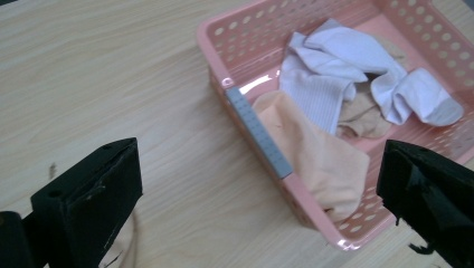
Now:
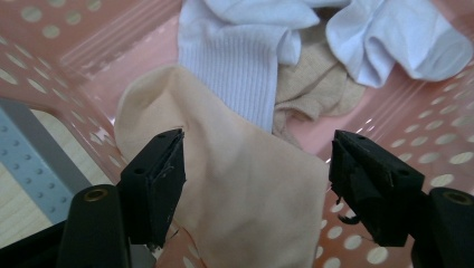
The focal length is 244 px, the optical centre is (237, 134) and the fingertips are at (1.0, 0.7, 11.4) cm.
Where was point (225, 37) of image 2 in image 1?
[312, 80]
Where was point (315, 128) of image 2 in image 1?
[358, 143]
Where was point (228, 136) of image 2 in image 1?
[310, 133]
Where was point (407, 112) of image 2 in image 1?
[420, 143]
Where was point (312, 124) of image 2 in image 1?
[357, 139]
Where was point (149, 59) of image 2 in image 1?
[261, 86]
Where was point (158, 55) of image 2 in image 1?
[266, 85]
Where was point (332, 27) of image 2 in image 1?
[374, 84]
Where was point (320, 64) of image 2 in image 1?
[365, 104]
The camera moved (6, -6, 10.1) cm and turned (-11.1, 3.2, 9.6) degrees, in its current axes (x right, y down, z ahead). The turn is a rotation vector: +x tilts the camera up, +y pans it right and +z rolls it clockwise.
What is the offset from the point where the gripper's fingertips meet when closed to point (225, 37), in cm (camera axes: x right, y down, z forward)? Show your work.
Same point in image 1: (312, 80)
Lens distortion: small
Corrected for the turn = (312, 80) rotated by (11.1, -3.2, -9.6) degrees = (287, 17)
Parallax in x = 287 - 225 = 62 px
Pixels from centre = 287 - 237 = 50 px
Depth = (focal length × move right - pixels from centre × move ahead) / parallax = (244 × 6 - 50 × 10.1) / 62 = (1464 - 505) / 62 = 959 / 62 = 15.5 cm
Right of the camera = (x - centre x) × depth / focal length = (225 - 237) × 15.5 / 244 = -0.8 cm
Down from the camera = (y - centre y) × depth / focal length = (37 - 134) × 15.5 / 244 = -6.2 cm
From the fingertips = (right, down, depth) - fingertips = (-0.8, -6.2, 15.5) - (1.0, 0.7, 11.4) = (-1.8, -6.9, 4.1) cm
Would the fingertips close on that exact spot? no
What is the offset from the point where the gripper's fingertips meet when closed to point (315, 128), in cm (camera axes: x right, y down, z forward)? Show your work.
Same point in image 1: (358, 143)
Lens distortion: small
Corrected for the turn = (358, 143) rotated by (11.1, -3.2, -9.6) degrees = (340, 77)
Parallax in y = 77 - 128 = -51 px
Pixels from centre = 77 - 134 = -57 px
Depth = (focal length × move down - pixels from centre × move ahead) / parallax = (244 × (-6) - (-57) × 10.1) / (-51) = (-1464 - (-575.7)) / (-51) = -888.3 / (-51) = 17.4 cm
Right of the camera = (x - centre x) × depth / focal length = (315 - 237) × 17.4 / 244 = 5.6 cm
Down from the camera = (y - centre y) × depth / focal length = (128 - 134) × 17.4 / 244 = -0.4 cm
From the fingertips = (right, down, depth) - fingertips = (5.6, -0.4, 17.4) - (1.0, 0.7, 11.4) = (4.6, -1.1, 6.0) cm
Would the fingertips close on that exact spot? no
